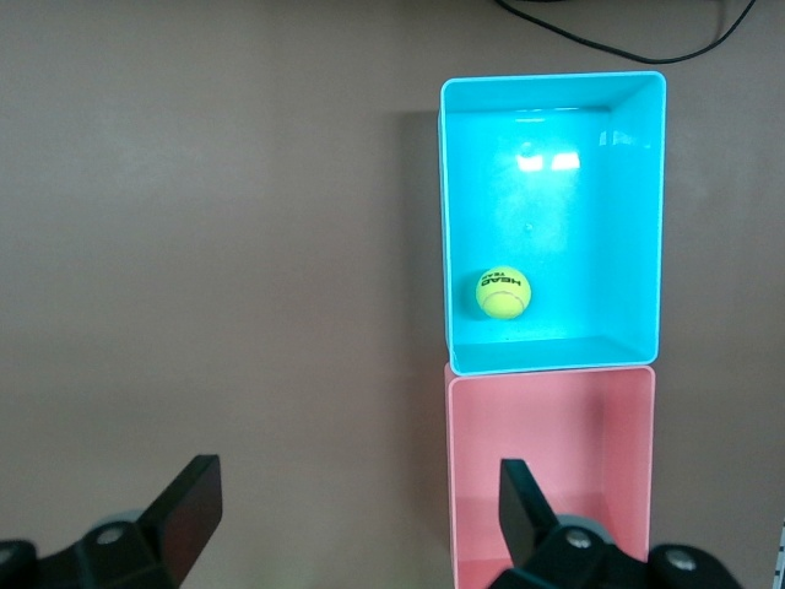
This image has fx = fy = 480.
Q: in the tool frame, how should the end effector translate to align with the tennis ball in cm? Leave out the unit. Count right and up as positive. -> 14.4, 2.3
Along the gripper's axis, how far is the tennis ball ahead of the jaws in cm? Leave out the unit. -> 41.2
